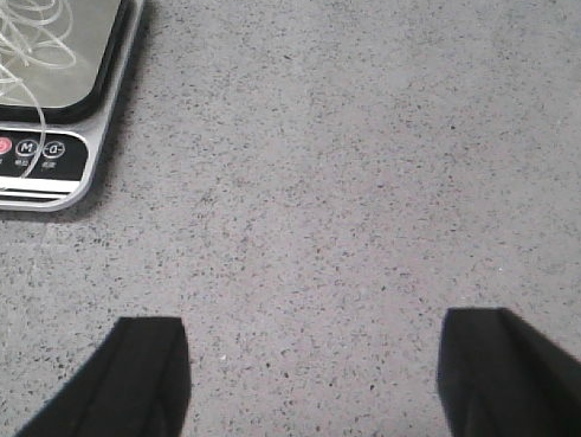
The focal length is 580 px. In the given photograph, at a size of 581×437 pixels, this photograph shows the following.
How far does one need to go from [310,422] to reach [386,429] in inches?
1.40

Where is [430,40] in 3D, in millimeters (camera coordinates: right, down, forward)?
(105, -134, 435)

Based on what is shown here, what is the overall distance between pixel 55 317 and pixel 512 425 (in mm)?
266

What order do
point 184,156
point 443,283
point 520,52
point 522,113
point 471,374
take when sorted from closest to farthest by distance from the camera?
point 471,374
point 443,283
point 184,156
point 522,113
point 520,52

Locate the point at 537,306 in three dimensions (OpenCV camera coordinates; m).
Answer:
(0.134, 0.047, 0.317)

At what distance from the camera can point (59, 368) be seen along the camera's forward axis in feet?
0.935

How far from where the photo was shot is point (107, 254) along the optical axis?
32.0 cm

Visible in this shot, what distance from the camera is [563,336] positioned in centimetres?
30.8

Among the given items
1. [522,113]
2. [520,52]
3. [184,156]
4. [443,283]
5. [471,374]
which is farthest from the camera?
[520,52]

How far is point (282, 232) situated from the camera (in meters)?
0.333

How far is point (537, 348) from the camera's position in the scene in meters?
0.089

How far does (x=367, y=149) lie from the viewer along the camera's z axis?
14.63 inches

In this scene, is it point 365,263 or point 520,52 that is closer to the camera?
point 365,263

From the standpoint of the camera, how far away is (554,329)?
0.310m

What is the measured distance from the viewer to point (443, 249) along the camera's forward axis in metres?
0.334

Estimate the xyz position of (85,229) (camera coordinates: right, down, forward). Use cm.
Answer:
(-11.4, 0.6, 32.7)

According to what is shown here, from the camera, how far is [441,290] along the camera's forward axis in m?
0.319

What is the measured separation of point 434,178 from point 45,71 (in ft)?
0.795

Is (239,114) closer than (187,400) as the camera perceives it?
No

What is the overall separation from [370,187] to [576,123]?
15.8 cm

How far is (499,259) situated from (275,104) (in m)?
0.173

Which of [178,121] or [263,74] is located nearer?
[178,121]

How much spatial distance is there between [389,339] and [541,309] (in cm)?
8.6
